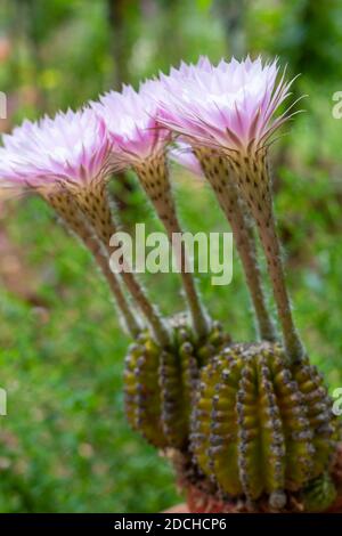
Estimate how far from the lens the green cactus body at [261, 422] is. It's roughly 72.9 centimetres from the lens.
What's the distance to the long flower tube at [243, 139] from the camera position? It's 64.9 centimetres away.
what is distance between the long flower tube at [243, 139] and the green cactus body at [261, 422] Roughly 19.0 centimetres in a straight line.
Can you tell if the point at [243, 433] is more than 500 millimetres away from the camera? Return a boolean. True
